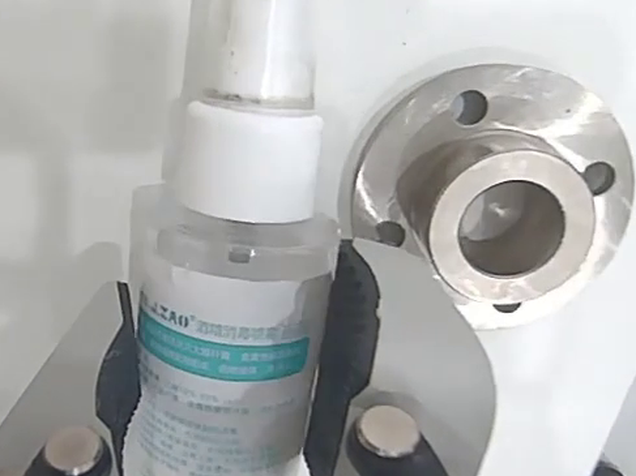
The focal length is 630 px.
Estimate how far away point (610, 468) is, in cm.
86.0
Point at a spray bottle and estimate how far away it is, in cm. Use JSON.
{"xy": [234, 257], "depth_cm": 10.6}
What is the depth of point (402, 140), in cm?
12.9
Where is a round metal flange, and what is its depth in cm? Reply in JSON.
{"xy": [500, 171], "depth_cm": 11.6}
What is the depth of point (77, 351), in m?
0.108
